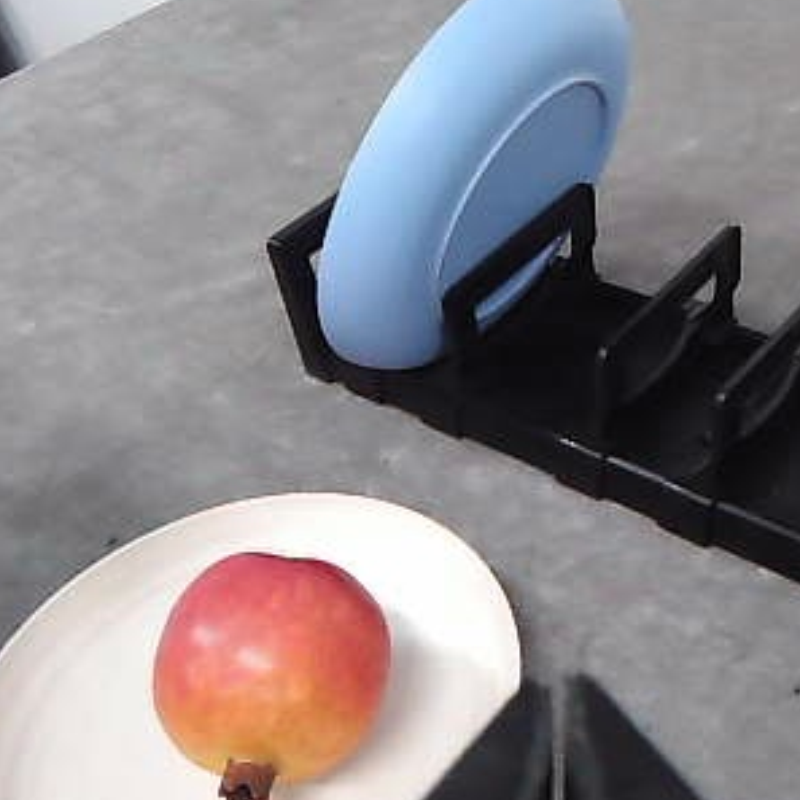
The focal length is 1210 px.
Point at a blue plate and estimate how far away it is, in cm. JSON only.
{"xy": [496, 119], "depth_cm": 46.1}
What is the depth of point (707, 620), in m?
0.463
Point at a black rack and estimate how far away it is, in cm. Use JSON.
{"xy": [790, 456], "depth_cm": 51.3}
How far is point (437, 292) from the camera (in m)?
0.499
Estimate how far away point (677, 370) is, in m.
0.553
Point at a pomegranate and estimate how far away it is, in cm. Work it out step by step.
Position in the image: (270, 661)
Opposite edges: (180, 749), (360, 587)
Span in pixels = √((360 − 180)² + (749 − 587)²) = 242 px
Physical span ≈ 7.8 cm
Depth = focal length × physical span ÷ span in pixels = 1210 × 7.8 ÷ 242 = 39.0 cm
